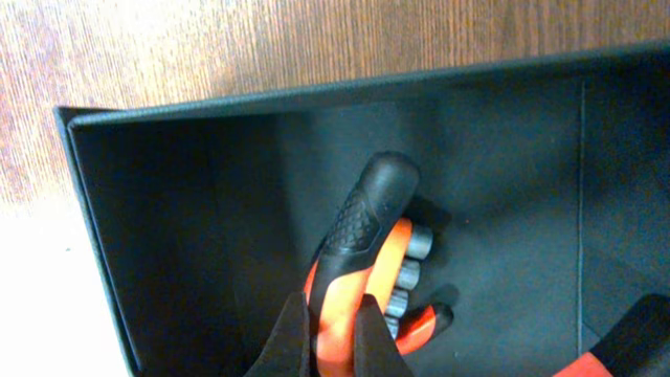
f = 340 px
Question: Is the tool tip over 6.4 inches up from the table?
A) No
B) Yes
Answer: A

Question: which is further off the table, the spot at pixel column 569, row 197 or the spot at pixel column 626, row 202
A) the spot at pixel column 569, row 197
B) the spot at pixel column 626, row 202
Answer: B

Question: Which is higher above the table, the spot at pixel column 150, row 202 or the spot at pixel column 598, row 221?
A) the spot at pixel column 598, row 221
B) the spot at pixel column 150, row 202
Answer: B

